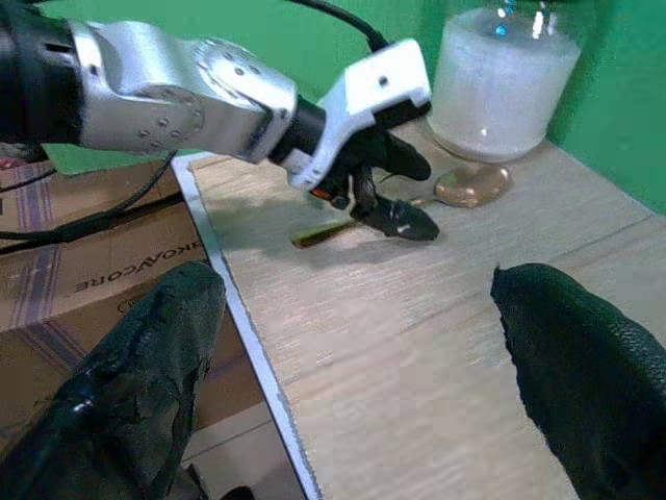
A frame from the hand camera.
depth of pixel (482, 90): 362 mm
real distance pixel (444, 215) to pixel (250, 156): 180 mm
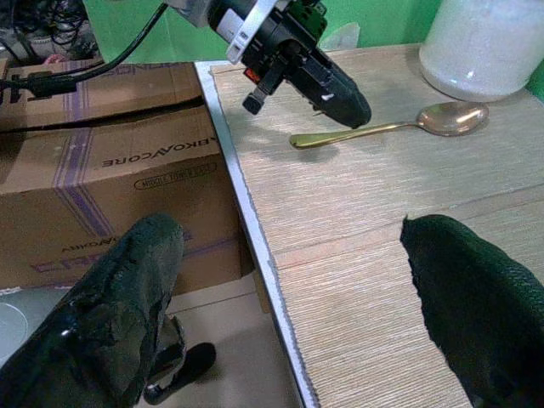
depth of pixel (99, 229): 604 mm
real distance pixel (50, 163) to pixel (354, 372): 546 mm
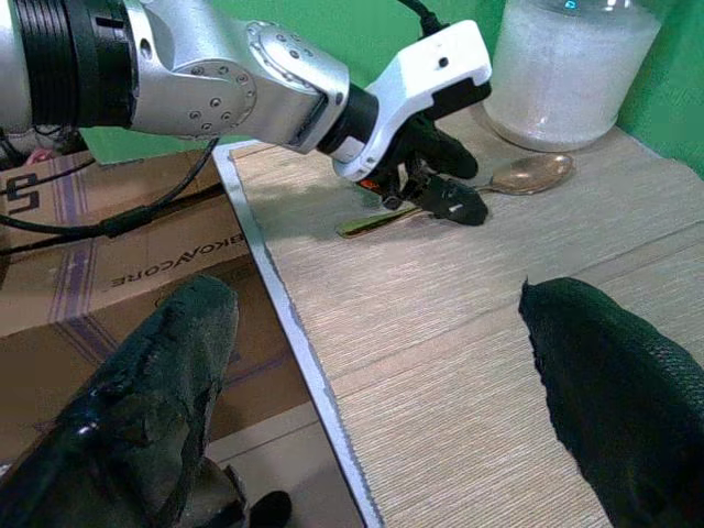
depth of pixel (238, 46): 222 mm
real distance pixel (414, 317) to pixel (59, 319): 433 mm
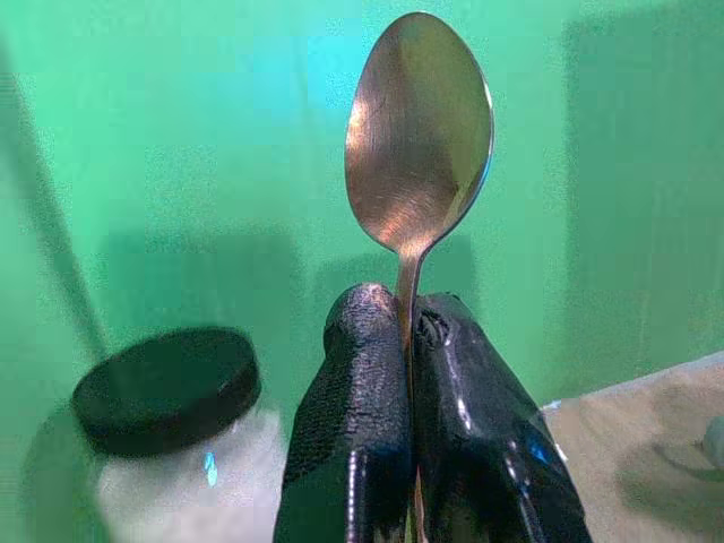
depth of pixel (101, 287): 318 mm
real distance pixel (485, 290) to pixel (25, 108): 340 mm
